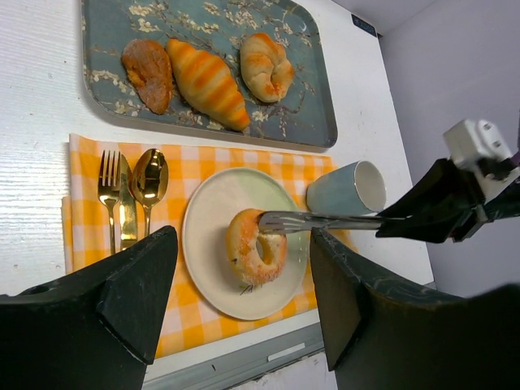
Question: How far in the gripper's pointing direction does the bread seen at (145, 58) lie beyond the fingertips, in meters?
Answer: 0.304

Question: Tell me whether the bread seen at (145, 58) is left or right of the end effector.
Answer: left

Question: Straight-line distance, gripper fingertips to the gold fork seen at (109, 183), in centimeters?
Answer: 25.9

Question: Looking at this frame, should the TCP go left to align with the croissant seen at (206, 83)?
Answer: yes

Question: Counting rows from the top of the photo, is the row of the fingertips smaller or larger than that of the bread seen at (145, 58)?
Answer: larger

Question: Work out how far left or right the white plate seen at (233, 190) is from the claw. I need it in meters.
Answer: left by 0.025

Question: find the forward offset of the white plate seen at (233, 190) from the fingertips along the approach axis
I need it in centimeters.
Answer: 21.5

